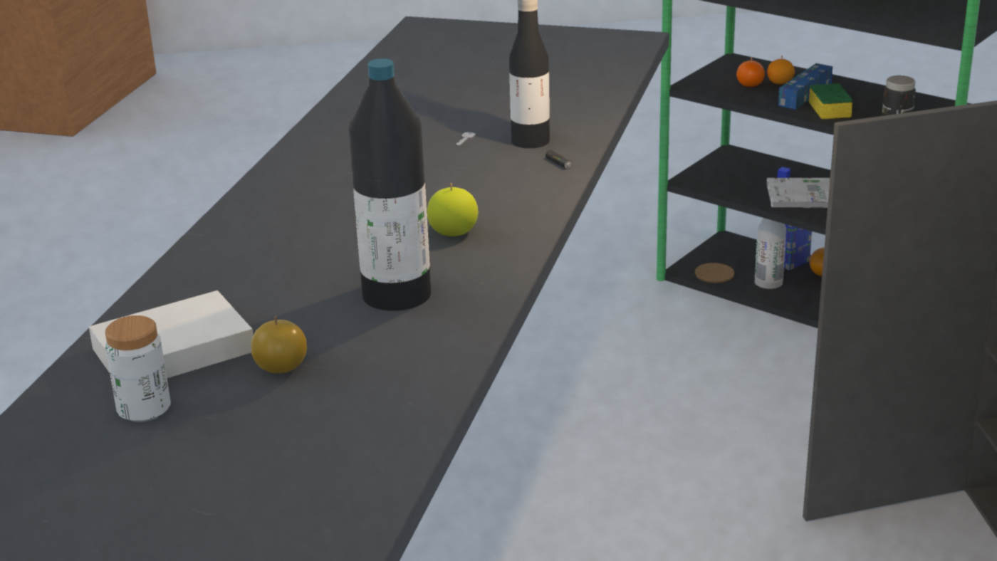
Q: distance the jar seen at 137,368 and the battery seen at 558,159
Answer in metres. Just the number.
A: 0.83
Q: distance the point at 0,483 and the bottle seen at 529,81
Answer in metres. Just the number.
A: 1.03
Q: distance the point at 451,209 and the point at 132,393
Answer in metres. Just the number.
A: 0.55
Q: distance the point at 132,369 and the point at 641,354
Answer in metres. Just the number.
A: 1.79
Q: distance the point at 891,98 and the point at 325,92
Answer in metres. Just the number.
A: 2.13
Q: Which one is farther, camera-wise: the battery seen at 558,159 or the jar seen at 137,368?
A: battery
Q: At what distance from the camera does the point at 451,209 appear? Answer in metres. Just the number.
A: 2.03
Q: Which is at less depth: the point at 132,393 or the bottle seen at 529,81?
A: point at 132,393
